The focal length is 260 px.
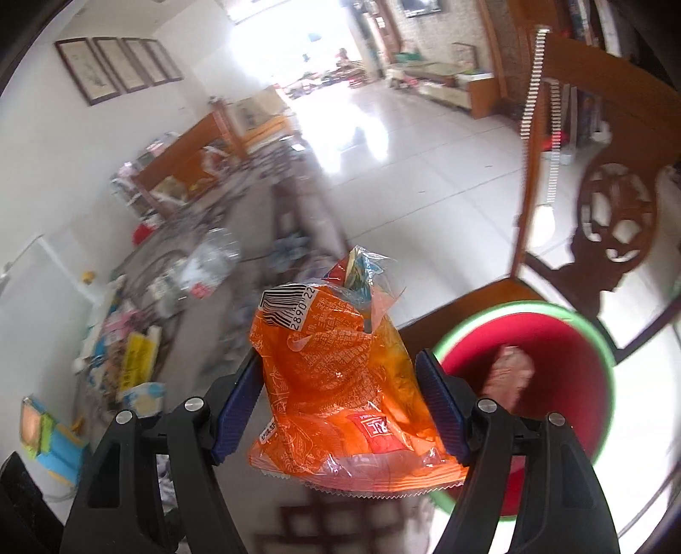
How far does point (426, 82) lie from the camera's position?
203.6 cm

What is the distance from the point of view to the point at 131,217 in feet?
3.188

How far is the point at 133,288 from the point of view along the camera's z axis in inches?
20.78

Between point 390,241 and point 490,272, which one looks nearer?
point 490,272

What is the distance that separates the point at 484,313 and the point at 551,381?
157 mm

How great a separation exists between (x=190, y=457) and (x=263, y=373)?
0.168ft

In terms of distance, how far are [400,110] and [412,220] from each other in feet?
6.062

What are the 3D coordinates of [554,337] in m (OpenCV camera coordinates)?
(0.259, 0.060, 0.234)

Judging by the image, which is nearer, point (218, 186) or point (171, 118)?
point (218, 186)

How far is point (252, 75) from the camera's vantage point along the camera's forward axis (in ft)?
8.354

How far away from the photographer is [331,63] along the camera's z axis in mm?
3552

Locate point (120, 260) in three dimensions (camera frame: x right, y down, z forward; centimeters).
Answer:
(-97.6, -12.0, 85.2)

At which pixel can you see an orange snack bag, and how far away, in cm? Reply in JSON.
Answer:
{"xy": [341, 384], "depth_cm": 9.0}

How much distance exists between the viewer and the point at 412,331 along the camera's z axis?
0.540 m

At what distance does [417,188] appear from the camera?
145.6 centimetres

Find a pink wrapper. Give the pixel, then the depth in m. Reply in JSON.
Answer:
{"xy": [508, 375], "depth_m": 0.286}

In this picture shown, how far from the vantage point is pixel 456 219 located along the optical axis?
121.6 centimetres

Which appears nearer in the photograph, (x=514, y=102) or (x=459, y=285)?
(x=459, y=285)

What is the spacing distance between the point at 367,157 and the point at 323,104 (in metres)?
2.480
